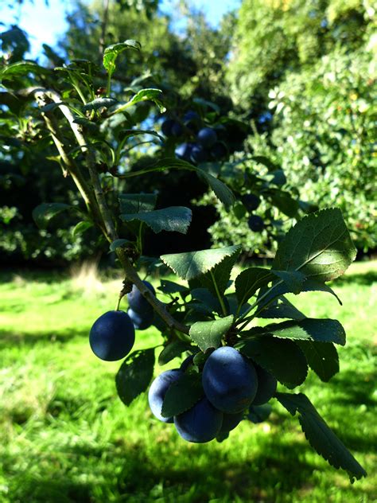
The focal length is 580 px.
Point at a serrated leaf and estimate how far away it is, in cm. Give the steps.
Pixel: (307, 330)
Edge pixels: (257, 327), (344, 332)
Apparent size = √((344 - 257)² + (332 - 327)²) = 87 px
True size ≈ 4.2 cm
Distance = focal length · true size / apparent size = 580 · 4.2 / 87 = 28.0 cm
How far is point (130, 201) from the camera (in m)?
0.348
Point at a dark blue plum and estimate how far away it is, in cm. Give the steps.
Pixel: (229, 380)
Edge pixels: (220, 348), (238, 411)
Apparent size = √((238 - 220)² + (411 - 348)²) = 66 px
True size ≈ 3.2 cm
Distance = focal length · true size / apparent size = 580 · 3.2 / 66 = 28.1 cm
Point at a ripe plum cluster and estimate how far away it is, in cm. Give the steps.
Pixel: (218, 394)
Edge pixels: (156, 416), (270, 375)
Apparent size = √((270 - 156)² + (416 - 375)²) = 121 px
True size ≈ 6.1 cm
Distance = focal length · true size / apparent size = 580 · 6.1 / 121 = 29.2 cm
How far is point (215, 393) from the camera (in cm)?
28.1
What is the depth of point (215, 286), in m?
0.324
